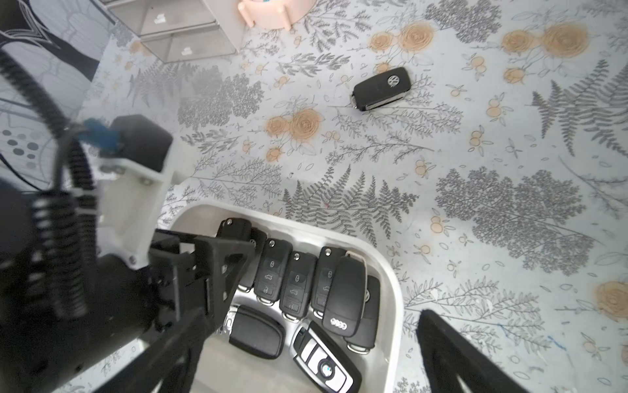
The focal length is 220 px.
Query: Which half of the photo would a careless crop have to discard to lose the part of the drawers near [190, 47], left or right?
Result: left
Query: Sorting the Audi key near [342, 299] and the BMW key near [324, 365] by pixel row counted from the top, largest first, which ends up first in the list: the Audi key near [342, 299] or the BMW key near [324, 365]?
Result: the BMW key
